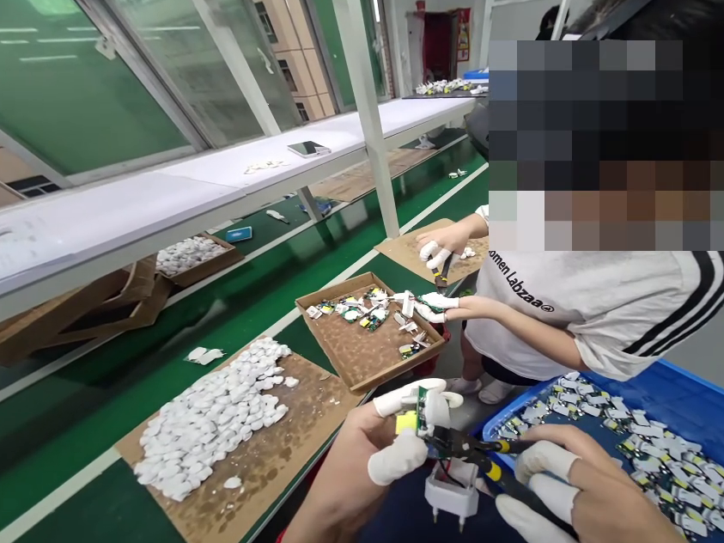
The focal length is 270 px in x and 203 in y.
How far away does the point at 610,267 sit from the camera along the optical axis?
0.284 meters

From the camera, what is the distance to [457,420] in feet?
3.502

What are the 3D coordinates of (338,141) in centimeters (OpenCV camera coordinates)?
(-5.8, -48.2, 81.1)

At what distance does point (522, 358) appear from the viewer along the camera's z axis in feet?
1.610

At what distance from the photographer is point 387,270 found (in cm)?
104.6

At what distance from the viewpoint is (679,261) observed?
230mm

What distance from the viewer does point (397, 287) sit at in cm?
102.2

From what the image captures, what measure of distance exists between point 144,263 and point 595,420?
1578mm

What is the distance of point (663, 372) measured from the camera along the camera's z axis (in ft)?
1.730

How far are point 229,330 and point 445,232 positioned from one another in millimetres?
776

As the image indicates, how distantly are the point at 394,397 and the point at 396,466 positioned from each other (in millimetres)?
61

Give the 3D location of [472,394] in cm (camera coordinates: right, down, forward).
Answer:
(53.5, 79.2, 118.6)

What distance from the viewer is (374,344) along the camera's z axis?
70.5 cm

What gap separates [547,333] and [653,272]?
0.168 meters

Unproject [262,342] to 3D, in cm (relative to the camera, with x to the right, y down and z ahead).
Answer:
(-25.5, 25.3, 75.3)

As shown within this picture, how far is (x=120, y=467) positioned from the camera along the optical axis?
612 millimetres
